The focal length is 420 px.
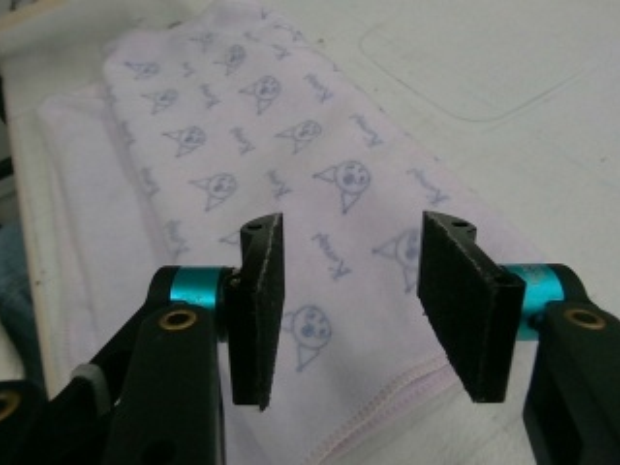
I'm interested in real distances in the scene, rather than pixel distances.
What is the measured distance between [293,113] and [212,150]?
59 millimetres

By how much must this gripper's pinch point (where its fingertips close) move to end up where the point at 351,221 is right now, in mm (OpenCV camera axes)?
(13, -12, 110)

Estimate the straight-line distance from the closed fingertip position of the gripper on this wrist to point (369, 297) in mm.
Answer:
93

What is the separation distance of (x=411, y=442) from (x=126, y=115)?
0.942 ft

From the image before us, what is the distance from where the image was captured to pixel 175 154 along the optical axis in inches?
11.02

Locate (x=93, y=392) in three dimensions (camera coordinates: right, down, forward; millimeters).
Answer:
(-33, 24, 63)

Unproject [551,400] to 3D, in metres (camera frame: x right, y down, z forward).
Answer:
(0.038, 0.027, 0.067)

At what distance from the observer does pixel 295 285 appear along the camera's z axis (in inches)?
8.36

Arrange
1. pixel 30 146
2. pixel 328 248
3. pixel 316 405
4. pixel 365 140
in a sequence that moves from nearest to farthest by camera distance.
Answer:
pixel 316 405 < pixel 328 248 < pixel 365 140 < pixel 30 146

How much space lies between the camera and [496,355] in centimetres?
7.6

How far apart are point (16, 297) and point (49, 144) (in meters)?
0.139

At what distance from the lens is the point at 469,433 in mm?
166

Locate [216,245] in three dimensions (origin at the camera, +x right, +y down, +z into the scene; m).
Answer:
(-0.052, 0.007, 0.232)

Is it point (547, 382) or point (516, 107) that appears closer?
point (547, 382)

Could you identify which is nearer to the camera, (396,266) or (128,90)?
(396,266)

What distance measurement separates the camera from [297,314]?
0.204 m

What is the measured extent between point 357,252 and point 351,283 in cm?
1.7

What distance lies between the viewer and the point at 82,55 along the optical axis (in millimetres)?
407

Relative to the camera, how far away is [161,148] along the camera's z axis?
28.6 cm

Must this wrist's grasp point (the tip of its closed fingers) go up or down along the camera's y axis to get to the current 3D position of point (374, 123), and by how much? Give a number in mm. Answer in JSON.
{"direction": "up", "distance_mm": 74}

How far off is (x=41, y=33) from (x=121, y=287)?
378 millimetres

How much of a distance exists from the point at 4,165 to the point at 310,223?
1468 millimetres

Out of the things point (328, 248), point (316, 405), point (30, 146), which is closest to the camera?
point (316, 405)

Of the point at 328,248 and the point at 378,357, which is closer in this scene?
the point at 378,357

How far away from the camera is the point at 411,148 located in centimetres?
24.4

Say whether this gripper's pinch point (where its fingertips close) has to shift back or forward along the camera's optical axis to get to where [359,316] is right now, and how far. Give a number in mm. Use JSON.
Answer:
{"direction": "forward", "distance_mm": 84}

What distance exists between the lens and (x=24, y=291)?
0.364 m
